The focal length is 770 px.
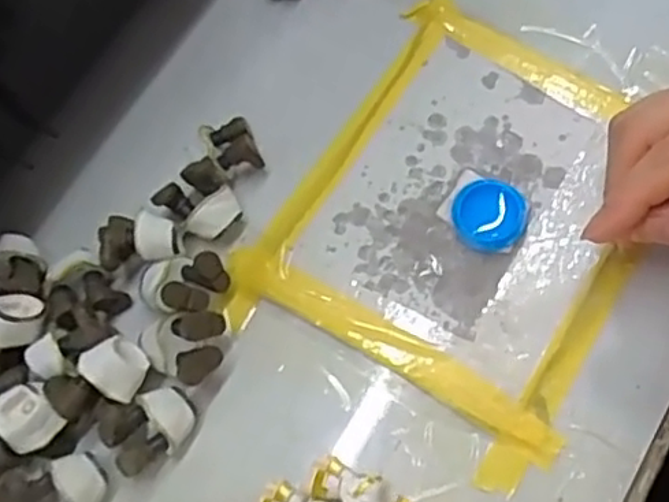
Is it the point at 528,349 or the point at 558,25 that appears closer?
the point at 528,349

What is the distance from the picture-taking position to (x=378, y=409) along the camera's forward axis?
29.7cm

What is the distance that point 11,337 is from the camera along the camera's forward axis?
30.0 cm

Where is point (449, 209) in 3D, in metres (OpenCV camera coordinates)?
(0.047, -0.017, 0.309)

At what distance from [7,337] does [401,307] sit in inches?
5.40

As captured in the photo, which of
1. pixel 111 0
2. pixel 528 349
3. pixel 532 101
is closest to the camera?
pixel 528 349

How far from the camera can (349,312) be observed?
0.30 metres

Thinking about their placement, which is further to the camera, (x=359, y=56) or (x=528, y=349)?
(x=359, y=56)

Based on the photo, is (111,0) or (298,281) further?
(111,0)

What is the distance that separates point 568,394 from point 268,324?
11.9cm

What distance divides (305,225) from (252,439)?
8.4 cm

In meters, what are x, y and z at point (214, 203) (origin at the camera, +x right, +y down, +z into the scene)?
(-0.044, -0.019, 0.314)

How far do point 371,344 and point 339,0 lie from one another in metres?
0.16

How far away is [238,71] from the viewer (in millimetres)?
356

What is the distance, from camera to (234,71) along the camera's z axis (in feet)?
1.17

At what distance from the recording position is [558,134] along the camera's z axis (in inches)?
12.35

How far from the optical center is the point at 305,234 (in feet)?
1.04

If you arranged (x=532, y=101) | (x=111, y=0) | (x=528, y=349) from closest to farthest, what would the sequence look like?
(x=528, y=349)
(x=532, y=101)
(x=111, y=0)

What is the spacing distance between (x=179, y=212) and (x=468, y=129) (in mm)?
121

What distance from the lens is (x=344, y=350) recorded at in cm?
30.3

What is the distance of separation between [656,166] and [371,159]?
121 mm

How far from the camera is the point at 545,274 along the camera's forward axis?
0.974ft

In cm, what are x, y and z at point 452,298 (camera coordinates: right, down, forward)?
(4.7, 1.9, 30.0)
